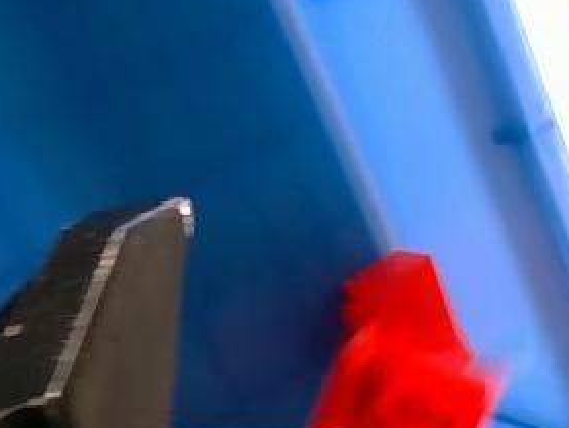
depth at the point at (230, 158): 0.185 m.
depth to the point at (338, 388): 0.155 m.
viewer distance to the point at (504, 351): 0.188 m.
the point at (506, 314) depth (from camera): 0.181 m.
